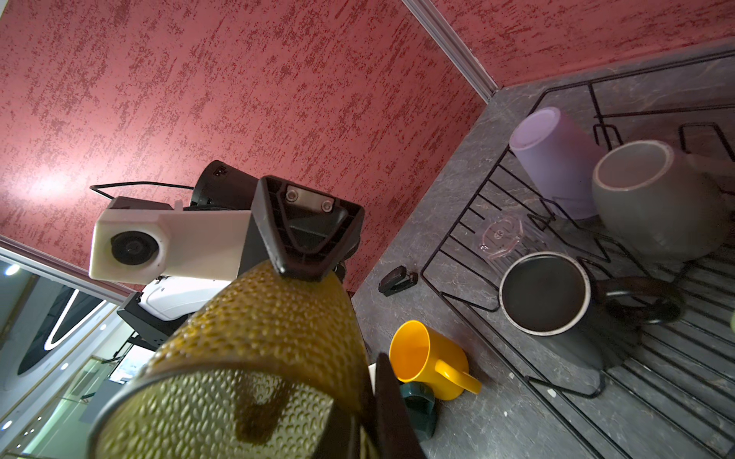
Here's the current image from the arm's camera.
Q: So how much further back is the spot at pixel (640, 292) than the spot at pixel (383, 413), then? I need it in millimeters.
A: 139
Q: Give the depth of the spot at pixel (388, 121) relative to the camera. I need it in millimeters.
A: 732
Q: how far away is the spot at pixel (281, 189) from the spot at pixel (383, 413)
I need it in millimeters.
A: 129
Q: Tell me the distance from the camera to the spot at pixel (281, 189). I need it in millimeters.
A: 162
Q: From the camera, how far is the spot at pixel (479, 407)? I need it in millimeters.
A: 355
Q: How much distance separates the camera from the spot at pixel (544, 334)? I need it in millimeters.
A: 227
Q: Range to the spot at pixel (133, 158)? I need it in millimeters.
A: 610
